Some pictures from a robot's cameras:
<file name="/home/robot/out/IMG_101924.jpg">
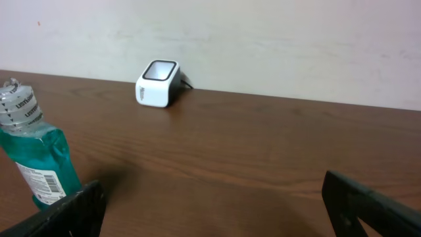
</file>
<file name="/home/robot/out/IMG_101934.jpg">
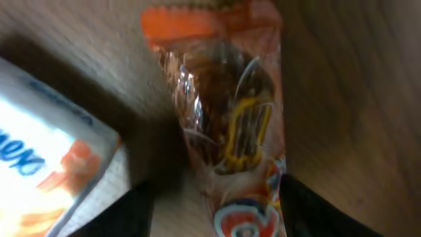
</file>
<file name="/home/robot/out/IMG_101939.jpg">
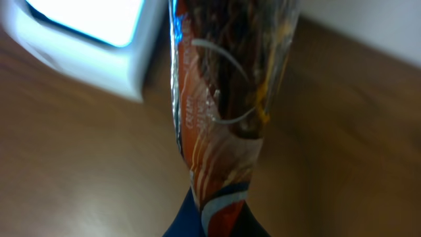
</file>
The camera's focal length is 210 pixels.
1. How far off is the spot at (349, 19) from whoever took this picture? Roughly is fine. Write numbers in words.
Twenty-four centimetres
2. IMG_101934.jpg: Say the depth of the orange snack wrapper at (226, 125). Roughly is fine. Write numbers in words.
Seven centimetres
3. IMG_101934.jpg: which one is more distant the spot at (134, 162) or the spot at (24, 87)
The spot at (134, 162)
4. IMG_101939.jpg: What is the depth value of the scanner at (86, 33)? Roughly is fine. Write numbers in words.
Twelve centimetres
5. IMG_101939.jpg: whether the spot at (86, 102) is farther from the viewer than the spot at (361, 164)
No
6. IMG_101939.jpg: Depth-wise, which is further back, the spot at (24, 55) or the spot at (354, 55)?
The spot at (354, 55)
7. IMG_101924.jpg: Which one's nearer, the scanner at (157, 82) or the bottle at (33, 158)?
The bottle
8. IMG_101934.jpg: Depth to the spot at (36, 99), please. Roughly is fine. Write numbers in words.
Six centimetres
